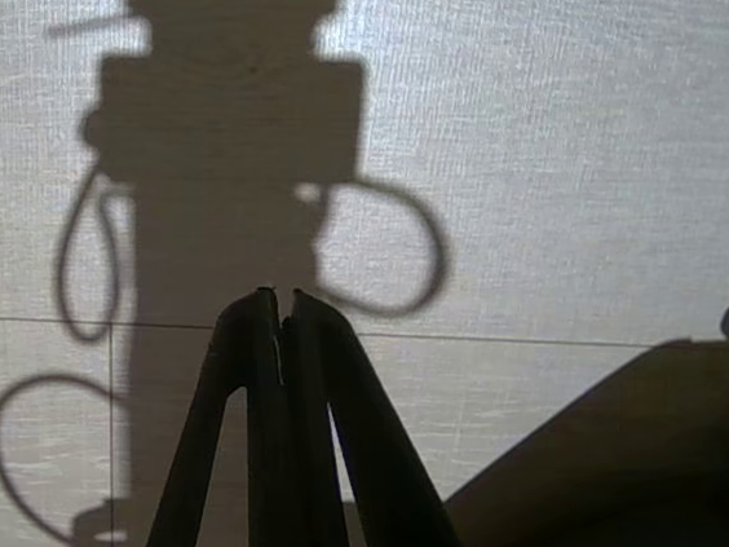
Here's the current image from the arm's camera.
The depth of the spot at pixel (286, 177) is 44cm.
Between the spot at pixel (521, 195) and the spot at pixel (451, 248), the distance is 4cm.
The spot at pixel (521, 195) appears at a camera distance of 46cm.
